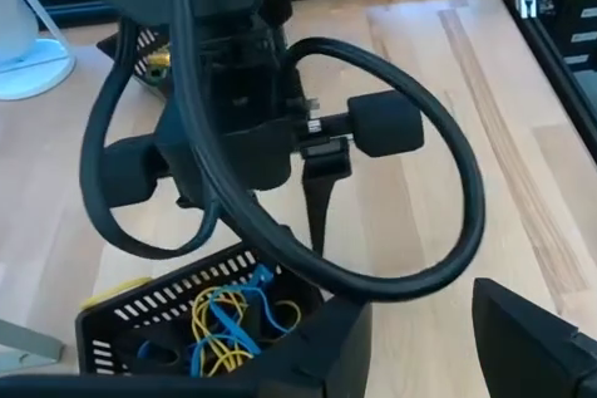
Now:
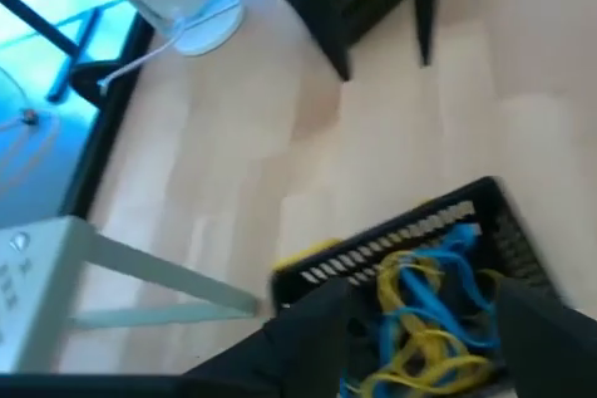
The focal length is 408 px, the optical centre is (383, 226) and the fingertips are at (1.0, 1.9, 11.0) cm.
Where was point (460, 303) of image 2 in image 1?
[259, 329]
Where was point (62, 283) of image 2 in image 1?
out of view
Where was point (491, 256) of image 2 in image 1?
[289, 290]
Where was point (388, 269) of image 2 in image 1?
[200, 303]
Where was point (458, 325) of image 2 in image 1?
[256, 347]
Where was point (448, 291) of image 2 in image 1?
[249, 320]
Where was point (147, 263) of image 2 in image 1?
out of view
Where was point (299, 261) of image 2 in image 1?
[111, 298]
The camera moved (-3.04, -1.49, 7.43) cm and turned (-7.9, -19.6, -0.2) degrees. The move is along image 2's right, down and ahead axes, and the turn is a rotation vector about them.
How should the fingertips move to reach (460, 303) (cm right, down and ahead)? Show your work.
Same point in image 1: (259, 329)
Lens distortion: small
With the camera's turn undone = (259, 329) rotated by (7.9, 19.6, 0.2) degrees = (403, 267)
Shift in x = 403 - 460 = -57 px
Pixels from centre = 403 - 383 = 20 px
Depth = (focal length * move right - pixels from centre * move ahead) / shift = (408 * (-3.04) - 20 * 7.43) / (-57) = (-1240.32 - 148.6) / (-57) = -1388.92 / (-57) = 24.4 cm
Right of the camera = (x - centre x) * depth / focal length = (460 - 383) * 24.4 / 408 = 4.6 cm
Down from the camera = (y - centre y) * depth / focal length = (303 - 226) * 24.4 / 408 = 4.6 cm
From the fingertips = (right, down, depth) - fingertips = (4.6, 4.6, 24.4) - (1.0, 1.9, 11.0) = (3.6, 2.7, 13.4) cm
Would closing now pinch that exact spot? no
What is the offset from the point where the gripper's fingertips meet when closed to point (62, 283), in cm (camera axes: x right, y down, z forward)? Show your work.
Same point in image 1: out of view, so can't triangulate
Estimated depth ≈ 18.0 cm
Right of the camera ≈ -14.4 cm
Down from the camera ≈ 2.6 cm
From the fingertips = (right, down, depth) - fingertips = (-14.4, 2.6, 18.0) - (1.0, 1.9, 11.0) = (-15.4, 0.7, 7.0) cm
Would closing now pinch that exact spot? no
